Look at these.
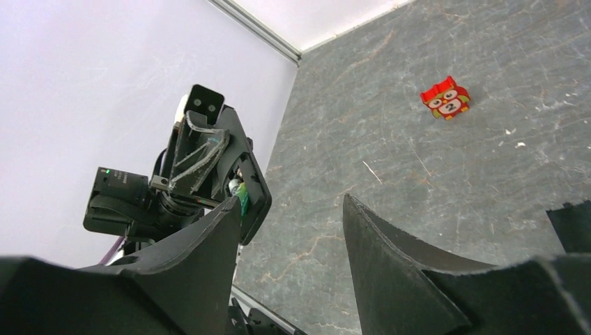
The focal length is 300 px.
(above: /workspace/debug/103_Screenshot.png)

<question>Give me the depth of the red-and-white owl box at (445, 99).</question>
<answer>17.3 inches</answer>
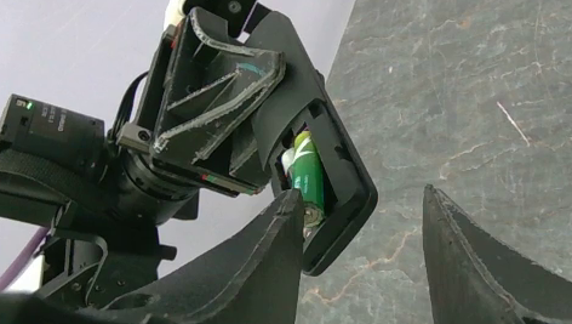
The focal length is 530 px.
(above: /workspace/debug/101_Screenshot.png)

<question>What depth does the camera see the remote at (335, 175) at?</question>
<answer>6.6 inches</answer>
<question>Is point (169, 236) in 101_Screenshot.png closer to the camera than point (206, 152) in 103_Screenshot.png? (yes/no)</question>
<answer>no</answer>
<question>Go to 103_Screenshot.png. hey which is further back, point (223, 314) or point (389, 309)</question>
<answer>point (223, 314)</answer>
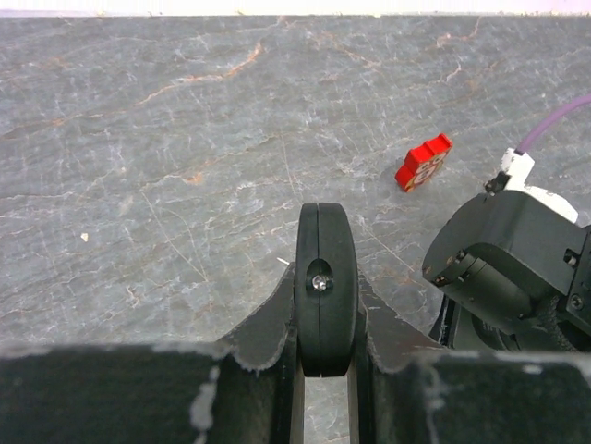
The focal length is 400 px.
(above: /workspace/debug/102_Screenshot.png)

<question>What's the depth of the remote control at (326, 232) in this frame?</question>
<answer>3.4 inches</answer>
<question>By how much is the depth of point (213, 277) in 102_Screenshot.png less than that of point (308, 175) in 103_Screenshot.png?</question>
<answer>11.3 inches</answer>
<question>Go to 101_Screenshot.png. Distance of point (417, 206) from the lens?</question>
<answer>23.0 inches</answer>
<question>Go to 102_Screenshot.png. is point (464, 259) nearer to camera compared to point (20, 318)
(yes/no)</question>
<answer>yes</answer>
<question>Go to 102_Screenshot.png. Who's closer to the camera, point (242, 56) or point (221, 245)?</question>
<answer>point (221, 245)</answer>
